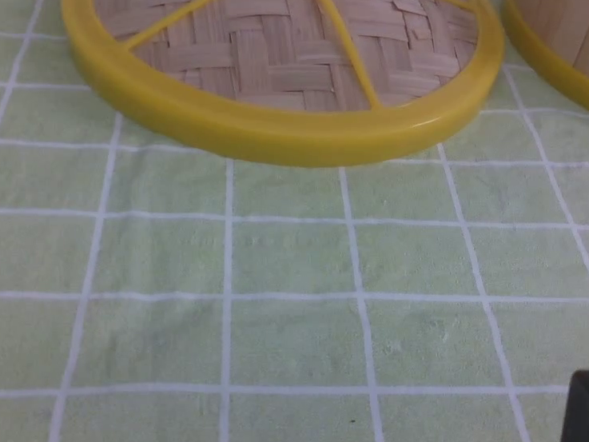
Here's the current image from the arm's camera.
<question>Give a pixel on the green checked tablecloth, and its distance along the optical axis in m.</question>
<answer>[300, 327], 0.25 meters</answer>
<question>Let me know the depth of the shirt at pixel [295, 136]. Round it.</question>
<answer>I can't see the shirt here.</answer>
<question>Depth check: which is nearer the camera, the point at [26, 393] or the point at [475, 266]?</question>
<answer>the point at [26, 393]</answer>
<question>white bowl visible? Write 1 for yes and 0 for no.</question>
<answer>0</answer>
<question>Tell me the distance from the viewpoint to the point at [212, 424]. Round it.</question>
<answer>0.22 meters</answer>
